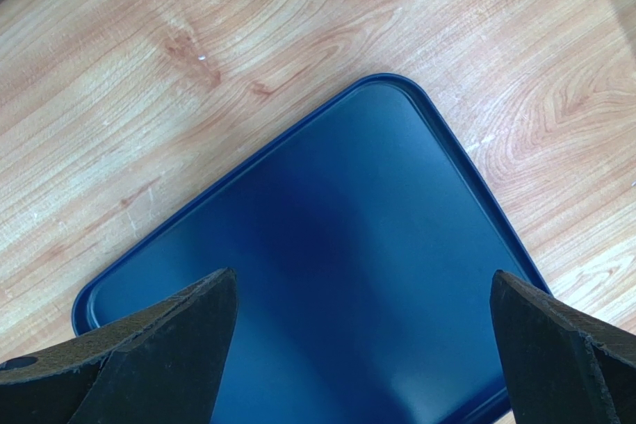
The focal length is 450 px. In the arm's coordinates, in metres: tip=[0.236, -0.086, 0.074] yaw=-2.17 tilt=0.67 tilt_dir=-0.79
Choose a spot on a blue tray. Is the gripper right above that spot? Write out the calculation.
Blue tray: at (354, 224)
Spot straight below the gripper: (343, 236)
Offset right in the picture ≈ 0.006 m
Offset up in the picture ≈ 0.005 m
Picture right, in the arm's axes = (cos(yaw), sin(yaw)) = (cos(-2.17), sin(-2.17)) = (-0.564, -0.826)
Picture up, in the arm's axes = (-sin(yaw), cos(yaw)) = (0.826, -0.564)
Move = offset right * picture right + offset up * picture up = 0.006 * (-0.564, -0.826) + 0.005 * (0.826, -0.564) = (0.001, -0.008) m
Target = tip + move = (0.236, -0.086) + (0.001, -0.008) = (0.237, -0.094) m
Length of the move = sqrt(0.001^2 + (-0.008)^2) = 0.008 m
Lined up (within 0.02 m)? 0.008 < 0.02, so yes
